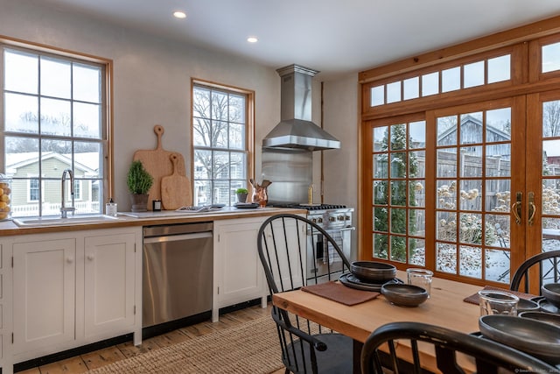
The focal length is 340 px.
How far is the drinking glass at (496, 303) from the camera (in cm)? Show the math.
Edge pixels: (479, 300), (519, 300)
Physical size ≈ 11.7 cm
Apparent size = 519 - 479 = 40 px
Distance = focal length · physical size / apparent size = 340 · 11.7 / 40 = 99.4 cm
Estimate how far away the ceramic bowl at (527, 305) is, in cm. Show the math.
Edge pixels: (517, 309), (539, 305)
Physical size ≈ 7.4 cm
Apparent size = √((539 - 517)² + (309 - 305)²) = 22 px
Distance = focal length · physical size / apparent size = 340 · 7.4 / 22 = 114.4 cm
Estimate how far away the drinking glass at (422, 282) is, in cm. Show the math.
Edge pixels: (429, 270), (429, 297)
Physical size ≈ 10.2 cm
Apparent size = 297 - 270 = 27 px
Distance = focal length · physical size / apparent size = 340 · 10.2 / 27 = 128.4 cm
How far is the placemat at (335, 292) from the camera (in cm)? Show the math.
Edge pixels: (301, 289), (379, 294)
Physical size ≈ 29.7 cm
Apparent size = √((379 - 301)² + (294 - 289)²) = 78 px
Distance = focal length · physical size / apparent size = 340 · 29.7 / 78 = 129.5 cm
